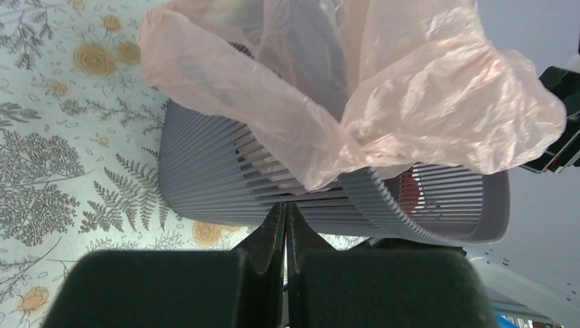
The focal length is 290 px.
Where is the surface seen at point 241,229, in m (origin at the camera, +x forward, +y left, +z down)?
(0.413, 0.071, 0.088)

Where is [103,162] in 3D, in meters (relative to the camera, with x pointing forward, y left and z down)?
(0.315, 0.203, -0.005)

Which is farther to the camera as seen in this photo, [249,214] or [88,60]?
[88,60]

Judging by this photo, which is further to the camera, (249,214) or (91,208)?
(91,208)

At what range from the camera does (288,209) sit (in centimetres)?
12.9

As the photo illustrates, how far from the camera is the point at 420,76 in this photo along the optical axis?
10.3 cm

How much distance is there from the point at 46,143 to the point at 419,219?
1.227 feet

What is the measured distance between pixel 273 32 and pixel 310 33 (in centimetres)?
2.2

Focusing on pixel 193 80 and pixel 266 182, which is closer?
pixel 193 80

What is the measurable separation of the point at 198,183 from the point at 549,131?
0.783ft

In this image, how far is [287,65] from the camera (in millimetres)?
128

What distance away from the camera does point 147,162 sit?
0.346 meters

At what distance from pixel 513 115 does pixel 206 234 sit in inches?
13.60

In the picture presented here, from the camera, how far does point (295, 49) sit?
12.4 cm

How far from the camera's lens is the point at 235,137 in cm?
19.7

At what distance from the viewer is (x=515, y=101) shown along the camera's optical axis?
112mm

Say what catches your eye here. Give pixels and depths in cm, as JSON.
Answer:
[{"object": "bag", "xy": [410, 102], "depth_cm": 10.6}]

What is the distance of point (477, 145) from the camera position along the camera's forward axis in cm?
11.3
